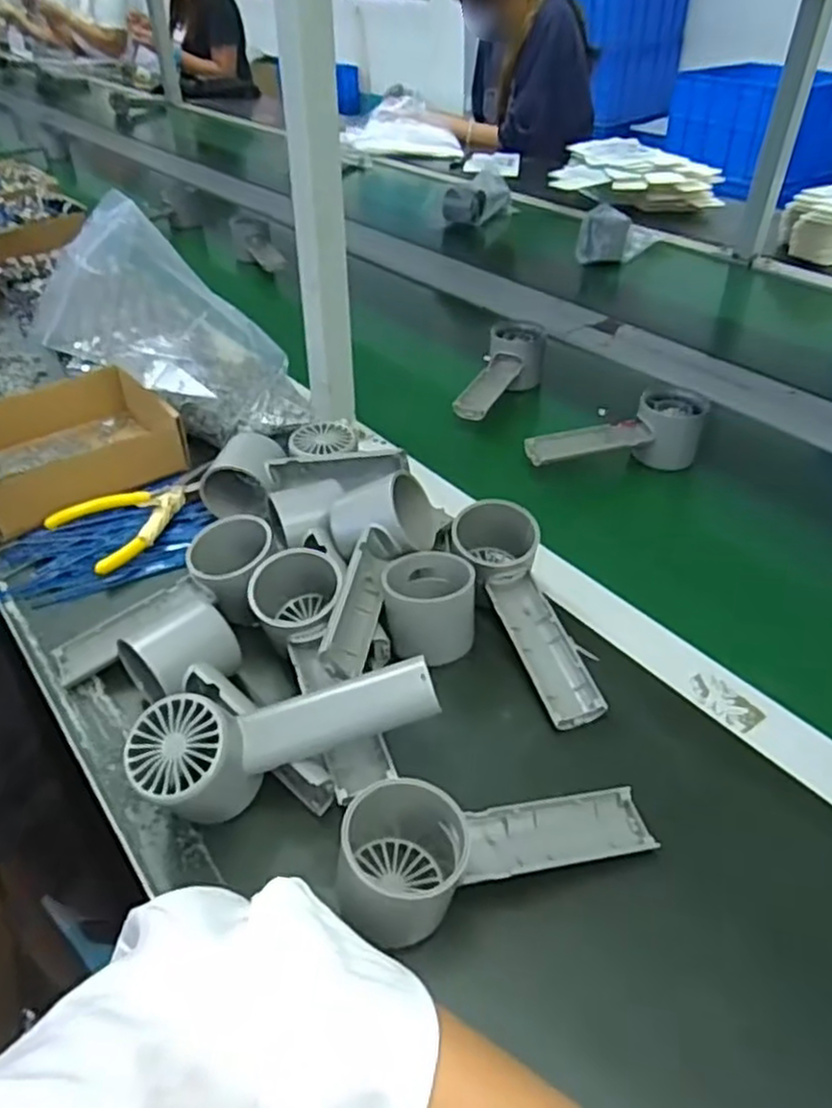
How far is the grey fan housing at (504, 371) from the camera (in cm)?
72.8
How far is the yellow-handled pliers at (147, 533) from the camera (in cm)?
57.8
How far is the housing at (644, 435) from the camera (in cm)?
63.5
